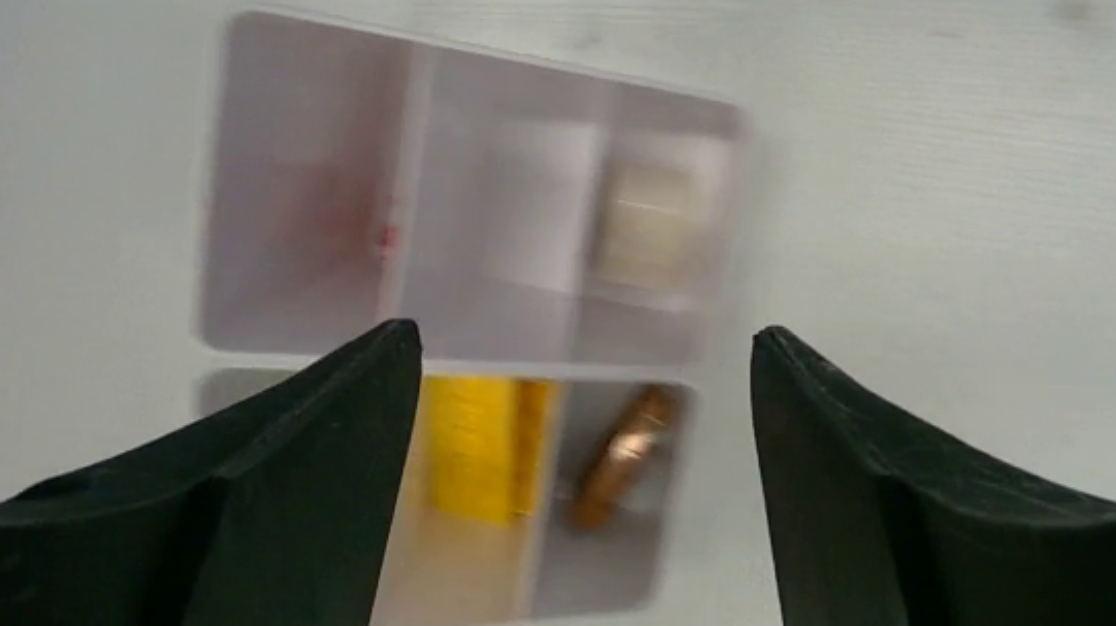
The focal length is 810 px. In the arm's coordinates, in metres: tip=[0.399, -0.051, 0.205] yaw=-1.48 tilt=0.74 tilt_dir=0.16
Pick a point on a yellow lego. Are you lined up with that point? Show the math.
Yellow lego: at (476, 445)
Where the gripper would land if lowered vertically: (625, 228)
Offset right in the image ≈ -0.054 m
Offset up in the image ≈ -0.079 m
Image right, in the arm's axes = (cos(yaw), sin(yaw)) = (cos(-1.48), sin(-1.48)) = (0.091, -0.996)
Image up, in the arm's axes = (-sin(yaw), cos(yaw)) = (0.996, 0.091)
Move = offset right * image right + offset up * image up = -0.054 * (0.091, -0.996) + (-0.079) * (0.996, 0.091) = (-0.084, 0.047) m
Goal = tip + move = (0.399, -0.051) + (-0.084, 0.047) = (0.315, -0.004) m
Distance to move = sqrt((-0.084)^2 + 0.047^2) = 0.096 m
Lined up (within 0.02 m)? 0.096 >= 0.02, so no
